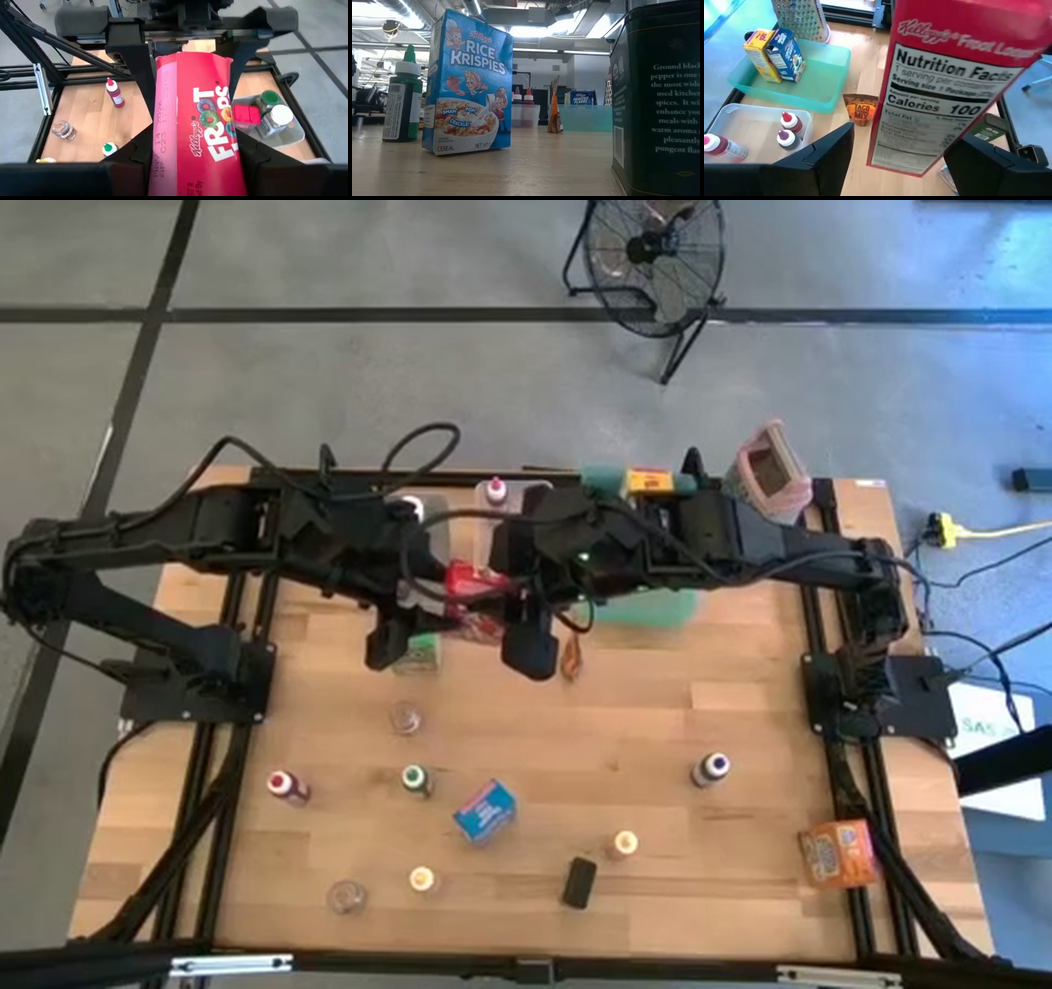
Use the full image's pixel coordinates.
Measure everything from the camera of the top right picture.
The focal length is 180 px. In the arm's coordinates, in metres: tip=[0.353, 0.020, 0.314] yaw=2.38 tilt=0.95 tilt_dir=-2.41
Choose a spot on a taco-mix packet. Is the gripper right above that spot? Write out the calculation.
Taco-mix packet: at (861, 110)
Going straight down, the gripper lands at: (895, 130)
Offset right in the picture ~ -0.025 m
Offset up in the picture ~ 0.156 m
Picture right, in the arm's axes = (cos(yaw), sin(yaw)) = (cos(2.38), sin(2.38)) = (-0.724, 0.690)
Picture up, in the arm's axes = (-sin(yaw), cos(yaw)) = (-0.690, -0.724)
Move = offset right * picture right + offset up * picture up = -0.025 * (-0.724, 0.690) + 0.156 * (-0.690, -0.724) = (-0.090, -0.130) m
Goal = tip + move = (0.353, 0.020) + (-0.090, -0.130) = (0.263, -0.110) m
Length of the move = sqrt((-0.090)**2 + (-0.130)**2) = 0.158 m
Lined up (within 0.02 m)? 0.158 >= 0.02, so no
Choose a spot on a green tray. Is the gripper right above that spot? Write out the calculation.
Green tray: at (812, 81)
Going straight down, the gripper lands at: (895, 130)
Offset right in the picture ~ -0.169 m
Offset up in the picture ~ 0.278 m
Picture right, in the arm's axes = (cos(yaw), sin(yaw)) = (cos(2.38), sin(2.38)) = (-0.724, 0.690)
Picture up, in the arm's axes = (-sin(yaw), cos(yaw)) = (-0.690, -0.724)
Move = offset right * picture right + offset up * picture up = -0.169 * (-0.724, 0.690) + 0.278 * (-0.690, -0.724) = (-0.069, -0.318) m
Goal = tip + move = (0.353, 0.020) + (-0.069, -0.318) = (0.284, -0.298) m
Length of the move = sqrt((-0.069)**2 + (-0.318)**2) = 0.325 m
Lined up (within 0.02 m)? 0.325 >= 0.02, so no
